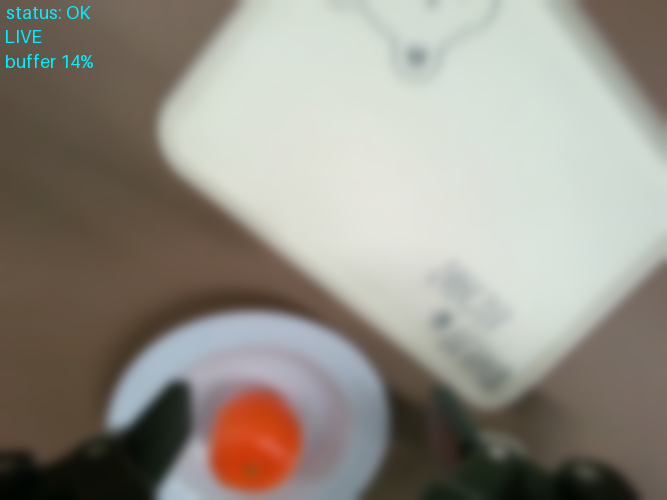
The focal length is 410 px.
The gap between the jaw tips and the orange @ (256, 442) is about 15.3 centimeters.
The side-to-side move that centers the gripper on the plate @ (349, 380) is 2.0 centimeters right.
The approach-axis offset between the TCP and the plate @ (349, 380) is 15.3 centimeters.
